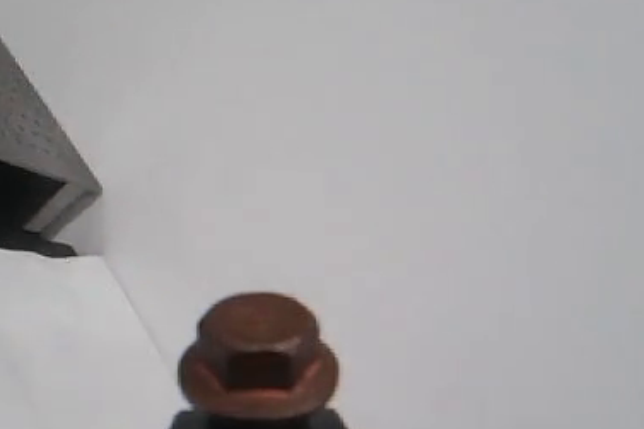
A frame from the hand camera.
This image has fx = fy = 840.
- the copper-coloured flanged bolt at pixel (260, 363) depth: 9.9 cm.
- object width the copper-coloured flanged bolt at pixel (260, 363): 1.9 cm.
